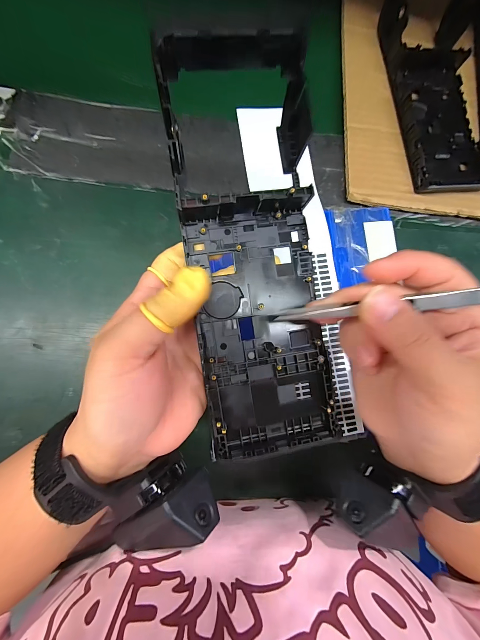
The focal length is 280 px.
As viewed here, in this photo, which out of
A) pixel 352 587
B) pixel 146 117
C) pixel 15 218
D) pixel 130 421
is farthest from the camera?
pixel 146 117

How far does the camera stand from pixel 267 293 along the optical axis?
0.544ft

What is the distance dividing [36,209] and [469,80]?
47.2cm

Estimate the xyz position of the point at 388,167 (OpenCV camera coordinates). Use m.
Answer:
(0.146, -0.150, 0.272)

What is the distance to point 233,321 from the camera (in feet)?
0.54

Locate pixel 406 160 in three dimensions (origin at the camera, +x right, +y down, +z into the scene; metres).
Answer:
(0.165, -0.158, 0.274)

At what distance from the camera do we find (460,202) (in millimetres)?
275

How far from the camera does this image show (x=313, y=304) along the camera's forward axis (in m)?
0.14

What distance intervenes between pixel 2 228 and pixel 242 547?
0.991ft

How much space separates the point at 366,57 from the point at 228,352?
1.140 ft

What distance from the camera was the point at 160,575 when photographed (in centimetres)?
15.5

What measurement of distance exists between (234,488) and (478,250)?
1.111 feet

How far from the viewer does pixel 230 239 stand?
165 millimetres

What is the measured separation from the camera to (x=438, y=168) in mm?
270

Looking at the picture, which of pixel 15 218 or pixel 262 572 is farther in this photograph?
pixel 15 218

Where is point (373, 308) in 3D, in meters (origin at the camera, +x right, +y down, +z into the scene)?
(0.059, -0.005, 0.122)

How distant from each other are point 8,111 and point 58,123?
0.135 ft

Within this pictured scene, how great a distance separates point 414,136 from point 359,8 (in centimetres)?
16.6

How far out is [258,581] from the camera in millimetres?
158

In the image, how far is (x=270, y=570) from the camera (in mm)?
162

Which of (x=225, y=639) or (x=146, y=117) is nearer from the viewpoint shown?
(x=225, y=639)

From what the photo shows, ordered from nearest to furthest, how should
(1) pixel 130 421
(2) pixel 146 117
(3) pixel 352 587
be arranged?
(1) pixel 130 421 → (3) pixel 352 587 → (2) pixel 146 117

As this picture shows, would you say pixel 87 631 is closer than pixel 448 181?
Yes
